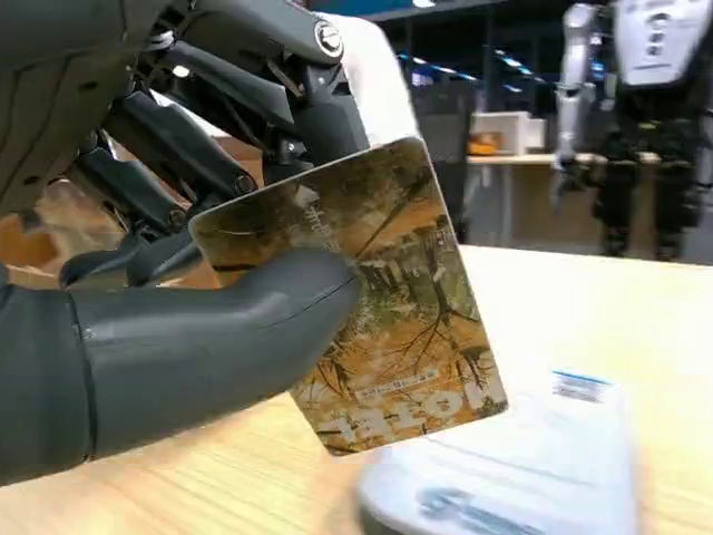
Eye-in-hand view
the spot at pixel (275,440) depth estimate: 23.4 cm
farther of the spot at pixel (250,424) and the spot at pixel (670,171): the spot at pixel (670,171)
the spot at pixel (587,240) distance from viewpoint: 257.3 cm
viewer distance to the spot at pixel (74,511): 18.4 cm
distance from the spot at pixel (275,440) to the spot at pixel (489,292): 27.5 cm
